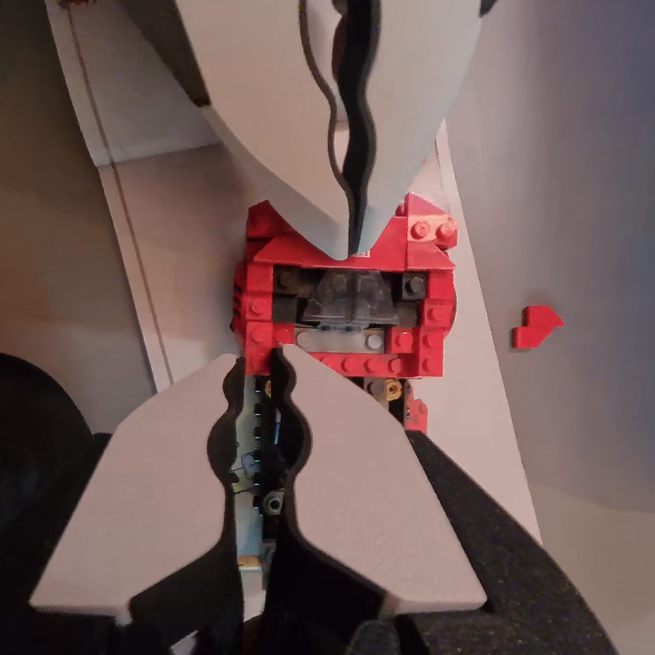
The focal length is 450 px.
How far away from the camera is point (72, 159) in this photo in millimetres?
158

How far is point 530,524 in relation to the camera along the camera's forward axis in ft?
0.595

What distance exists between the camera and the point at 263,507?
0.145 meters

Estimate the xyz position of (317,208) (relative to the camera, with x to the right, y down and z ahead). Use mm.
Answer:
(-4, -28, 118)

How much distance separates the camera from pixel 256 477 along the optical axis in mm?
149

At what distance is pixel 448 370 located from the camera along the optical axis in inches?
7.11

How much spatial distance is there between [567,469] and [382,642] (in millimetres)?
160

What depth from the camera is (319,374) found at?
0.114 metres

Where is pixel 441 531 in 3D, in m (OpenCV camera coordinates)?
(0.018, 0.034, 0.073)

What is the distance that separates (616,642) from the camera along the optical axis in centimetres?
18.4

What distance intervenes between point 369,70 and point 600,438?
0.540ft

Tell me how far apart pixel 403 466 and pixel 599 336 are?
145mm

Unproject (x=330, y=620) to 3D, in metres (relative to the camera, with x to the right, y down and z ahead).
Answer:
(0.000, 0.047, 0.066)

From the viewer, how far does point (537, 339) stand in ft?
0.615

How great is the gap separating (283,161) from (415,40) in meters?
0.034

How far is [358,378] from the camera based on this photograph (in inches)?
6.25

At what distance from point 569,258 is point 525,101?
6.2 centimetres
